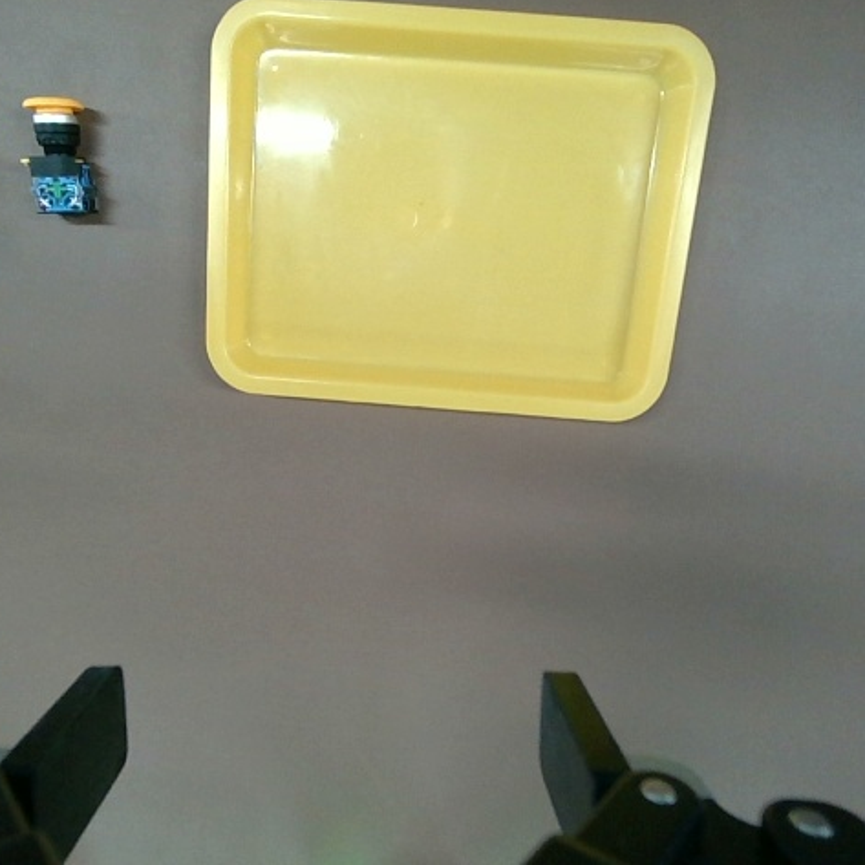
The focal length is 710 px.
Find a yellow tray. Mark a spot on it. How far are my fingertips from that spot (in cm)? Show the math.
Where the fingertips would meet: pixel (340, 686), depth ≈ 16.4 cm
Yellow tray: pixel (452, 192), depth ≈ 51.1 cm
Ahead = object depth - fingertip depth = 51.1 - 16.4 = 34.7 cm
Right of the fingertips ≈ 5.8 cm
Down from the fingertips ≈ -23.0 cm
Straight-line distance = sqrt(ahead^2 + right^2 + down^2) = sqrt(34.7^2 + 5.8^2 + (-23.0)^2) = 42.0 cm
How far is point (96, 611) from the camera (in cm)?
59.4
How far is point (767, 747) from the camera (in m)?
0.60
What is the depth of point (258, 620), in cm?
59.0
